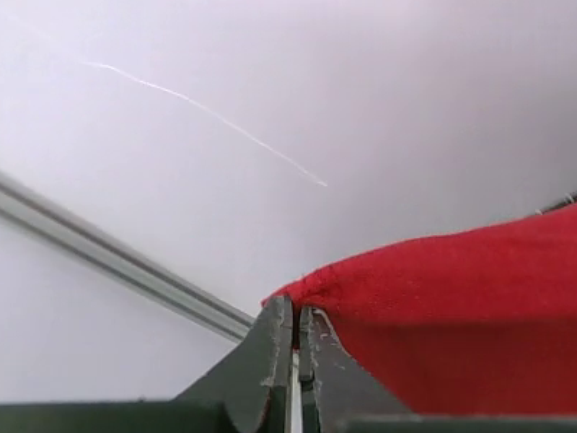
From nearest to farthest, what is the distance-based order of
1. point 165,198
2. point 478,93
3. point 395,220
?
point 478,93
point 165,198
point 395,220

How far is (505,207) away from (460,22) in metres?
0.268

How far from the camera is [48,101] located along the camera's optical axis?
0.512 meters

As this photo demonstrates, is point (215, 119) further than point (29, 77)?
Yes

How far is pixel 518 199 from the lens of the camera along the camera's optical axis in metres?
0.671

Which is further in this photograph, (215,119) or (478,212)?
(478,212)

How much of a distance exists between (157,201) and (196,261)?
4.38 inches

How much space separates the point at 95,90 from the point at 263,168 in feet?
0.587

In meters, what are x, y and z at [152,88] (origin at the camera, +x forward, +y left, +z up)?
(0.514, 0.122, 0.114)

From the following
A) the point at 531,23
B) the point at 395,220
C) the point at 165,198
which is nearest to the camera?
the point at 531,23

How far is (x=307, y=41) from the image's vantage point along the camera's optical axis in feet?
1.623

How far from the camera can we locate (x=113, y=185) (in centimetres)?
58.9

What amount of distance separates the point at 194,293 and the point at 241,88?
0.296m

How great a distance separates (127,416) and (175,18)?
0.477 m

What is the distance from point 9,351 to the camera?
500 millimetres

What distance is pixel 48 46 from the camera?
18.76 inches

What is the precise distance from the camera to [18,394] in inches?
19.07

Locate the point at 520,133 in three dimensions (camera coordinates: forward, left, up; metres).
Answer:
(0.597, -0.248, 0.089)

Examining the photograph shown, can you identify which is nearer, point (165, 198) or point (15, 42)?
point (15, 42)

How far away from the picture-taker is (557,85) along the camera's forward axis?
557 millimetres

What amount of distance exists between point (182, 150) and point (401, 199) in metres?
0.256

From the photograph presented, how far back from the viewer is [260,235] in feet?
2.194

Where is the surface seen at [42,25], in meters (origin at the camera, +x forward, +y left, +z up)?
(0.463, 0.198, 0.153)
